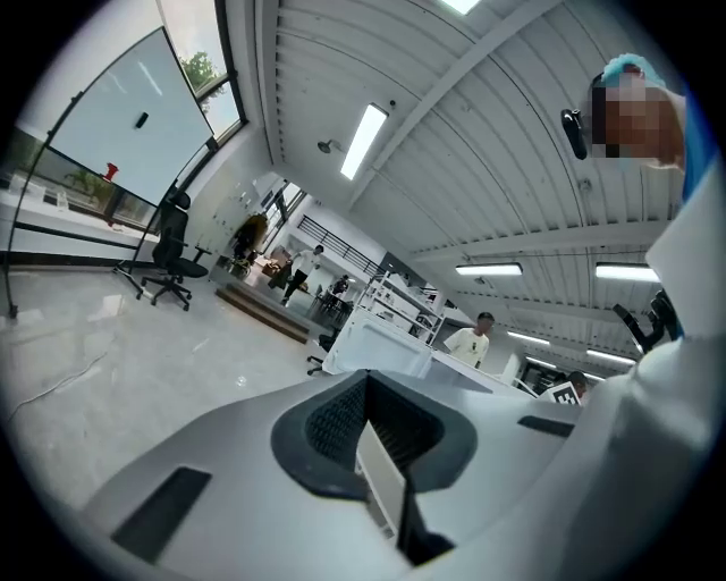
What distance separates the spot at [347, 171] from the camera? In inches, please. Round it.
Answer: About 80 inches.
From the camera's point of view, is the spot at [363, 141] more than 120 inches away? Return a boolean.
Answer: False
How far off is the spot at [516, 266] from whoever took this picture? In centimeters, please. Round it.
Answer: About 175 centimeters.
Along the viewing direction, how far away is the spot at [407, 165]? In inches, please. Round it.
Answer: 72 inches.
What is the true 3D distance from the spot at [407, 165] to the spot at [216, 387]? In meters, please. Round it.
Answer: Close to 2.90 meters.
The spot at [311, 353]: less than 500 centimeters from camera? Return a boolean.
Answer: True
